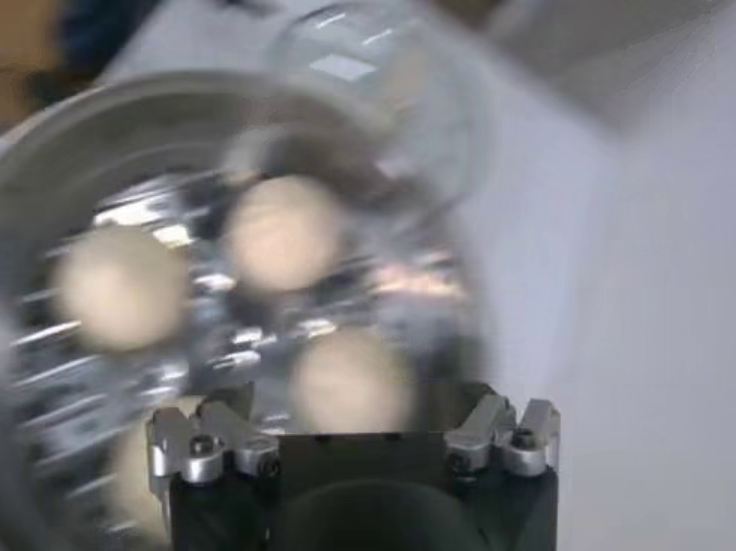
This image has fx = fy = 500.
the surface at (582, 199) camera distance:
0.703 metres.
the surface at (294, 66) camera distance:
0.581 metres.
the surface at (137, 196) camera distance:
0.323 metres.
the surface at (507, 418) camera distance:
0.176 metres.
the surface at (210, 411) camera distance:
0.168 metres.
